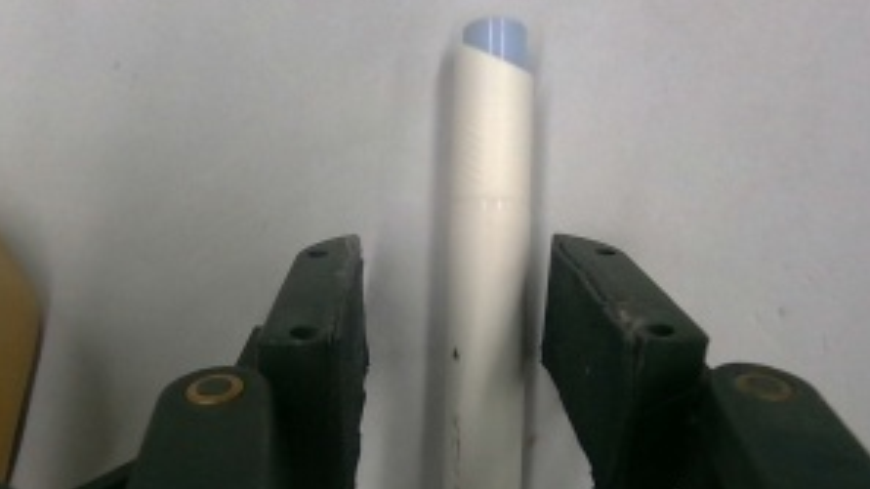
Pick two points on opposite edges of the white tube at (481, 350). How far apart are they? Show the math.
Actual size: about 1.1 cm
Endpoints: (449, 350), (522, 352)
Size in pixels = sqrt((522 - 449)^2 + (352 - 350)^2) = 73 px
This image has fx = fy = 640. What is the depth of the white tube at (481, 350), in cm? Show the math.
Distance = focal length * actual size / size in pixels = 640 * 1.1 / 73 = 9.6 cm
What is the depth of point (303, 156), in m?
0.11
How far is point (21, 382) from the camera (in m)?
0.10
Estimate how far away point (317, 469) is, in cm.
7.6
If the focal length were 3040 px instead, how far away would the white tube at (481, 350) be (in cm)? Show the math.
Distance = focal length * actual size / size in pixels = 3040 * 1.1 / 73 = 45.8 cm
